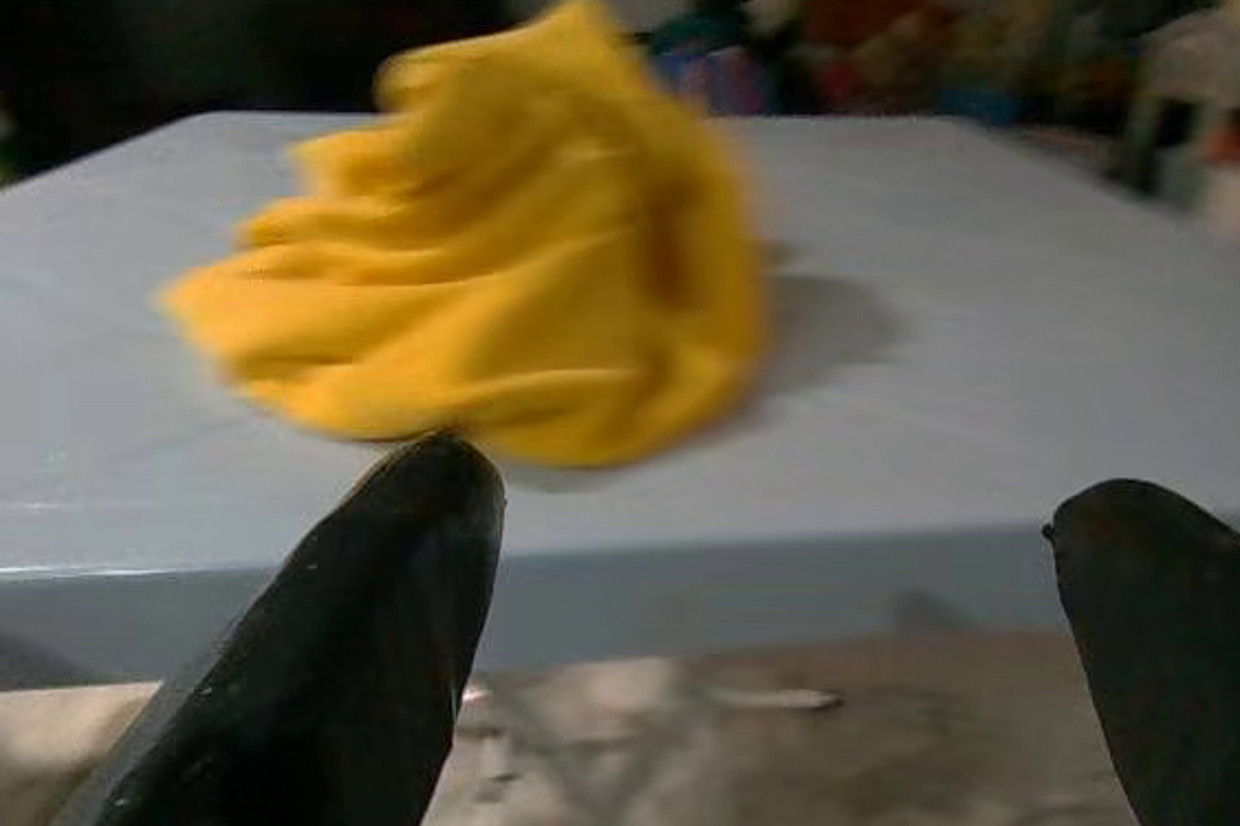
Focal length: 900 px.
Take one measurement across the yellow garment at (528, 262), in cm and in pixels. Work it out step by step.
Actual size ≈ 15.4 cm
Opposite edges: (339, 437), (694, 111)
Size in pixels = √((694 - 339)² + (437 - 111)²) = 482 px
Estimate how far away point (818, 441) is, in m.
0.270
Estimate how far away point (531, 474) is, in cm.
25.0
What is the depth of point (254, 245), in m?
0.348
